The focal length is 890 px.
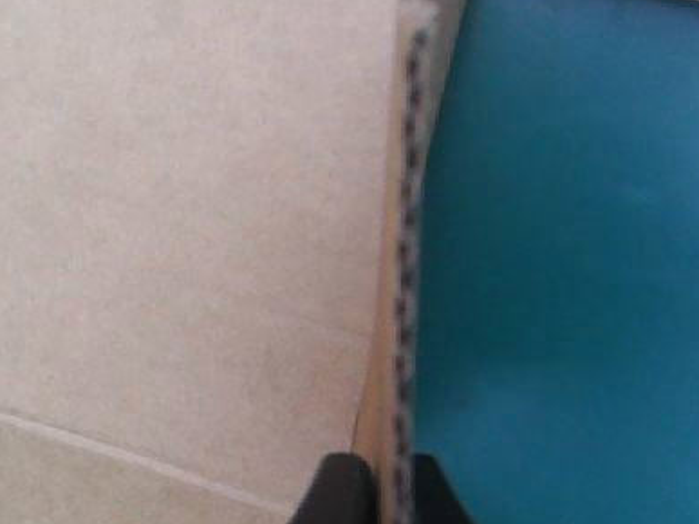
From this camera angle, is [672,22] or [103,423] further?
[103,423]

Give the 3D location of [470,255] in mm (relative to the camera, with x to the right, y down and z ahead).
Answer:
(21, -1, 157)

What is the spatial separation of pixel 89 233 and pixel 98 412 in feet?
0.12

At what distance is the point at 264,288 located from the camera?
16.7 centimetres

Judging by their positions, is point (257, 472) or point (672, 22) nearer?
point (672, 22)

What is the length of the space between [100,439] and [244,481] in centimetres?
3.2

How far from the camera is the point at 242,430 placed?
0.576ft

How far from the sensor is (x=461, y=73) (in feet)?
0.49

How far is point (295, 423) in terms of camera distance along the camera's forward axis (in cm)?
17.2

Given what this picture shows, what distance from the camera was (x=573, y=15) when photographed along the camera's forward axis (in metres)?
0.14

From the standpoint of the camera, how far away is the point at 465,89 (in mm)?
150

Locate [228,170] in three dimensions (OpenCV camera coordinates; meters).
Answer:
(-0.022, -0.017, 0.164)

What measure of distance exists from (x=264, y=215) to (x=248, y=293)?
0.051 ft

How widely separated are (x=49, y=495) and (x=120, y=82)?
0.296 ft

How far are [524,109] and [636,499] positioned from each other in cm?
7.3

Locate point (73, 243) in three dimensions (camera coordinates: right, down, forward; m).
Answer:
(-0.055, -0.004, 0.178)

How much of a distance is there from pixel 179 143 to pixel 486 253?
6.0 centimetres

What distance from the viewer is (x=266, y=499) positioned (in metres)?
0.18

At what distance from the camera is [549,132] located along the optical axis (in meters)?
0.15

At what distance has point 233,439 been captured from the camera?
0.580ft

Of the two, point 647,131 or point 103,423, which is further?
point 103,423
